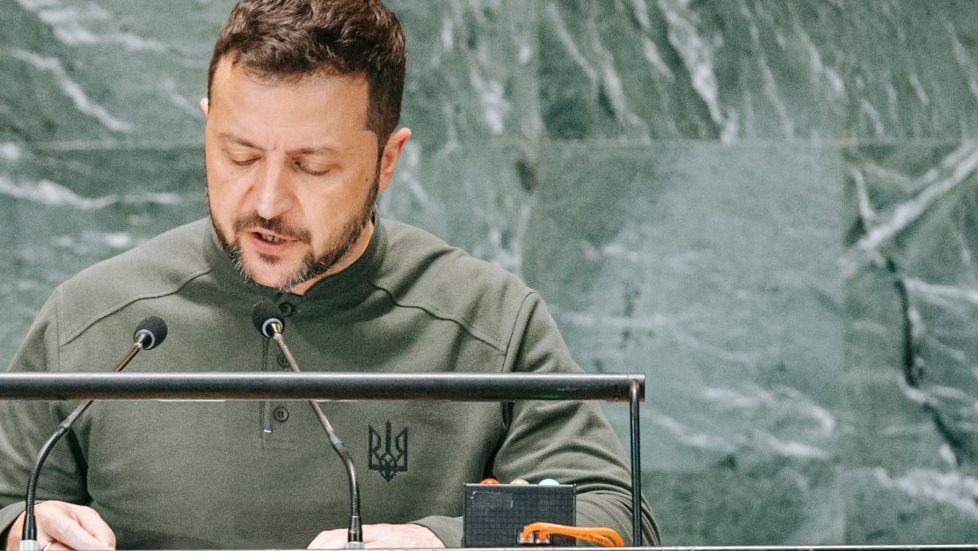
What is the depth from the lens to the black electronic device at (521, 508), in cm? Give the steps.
Edge pixels: (463, 515), (576, 515)
True size across the view ≈ 8.5 cm
Size in pixels = 576 − 463 = 113 px
Focal length ≈ 7340 px
Distance from the camera = focal length × true size / size in pixels = 7340 × 8.5 / 113 = 552.1 cm
